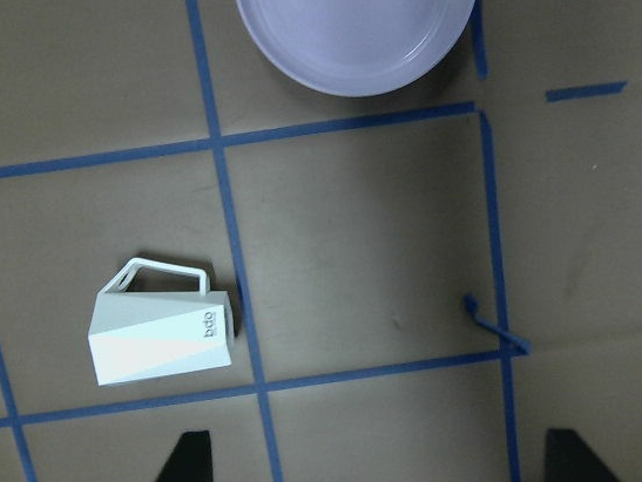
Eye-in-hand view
Pixel [259, 297] appears at a camera distance of 51.2 centimetres.
Pixel [417, 257] appears at a camera distance of 50.4 centimetres.
Pixel [514, 162] appears at a camera distance of 48.7 centimetres.
Pixel [373, 328] appears at a camera distance of 51.8 centimetres.
Pixel [480, 43] appears at a camera distance of 46.7 centimetres.
Pixel [224, 203] appears at a camera distance of 49.4 centimetres.
